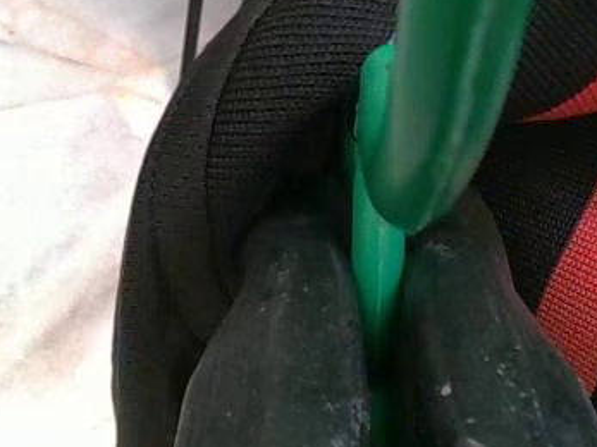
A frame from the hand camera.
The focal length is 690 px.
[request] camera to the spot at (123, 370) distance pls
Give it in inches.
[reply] About 4.4 inches
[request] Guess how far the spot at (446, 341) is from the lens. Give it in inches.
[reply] About 2.4 inches
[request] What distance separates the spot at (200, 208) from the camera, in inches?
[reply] About 3.3 inches
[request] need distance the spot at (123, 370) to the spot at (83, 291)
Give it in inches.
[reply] About 30.9 inches
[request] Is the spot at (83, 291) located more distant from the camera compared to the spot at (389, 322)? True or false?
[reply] True
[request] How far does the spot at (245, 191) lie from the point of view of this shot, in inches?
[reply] About 3.3 inches
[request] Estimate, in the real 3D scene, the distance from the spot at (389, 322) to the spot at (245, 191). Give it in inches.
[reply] About 1.0 inches
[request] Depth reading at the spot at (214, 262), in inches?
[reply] About 3.4 inches
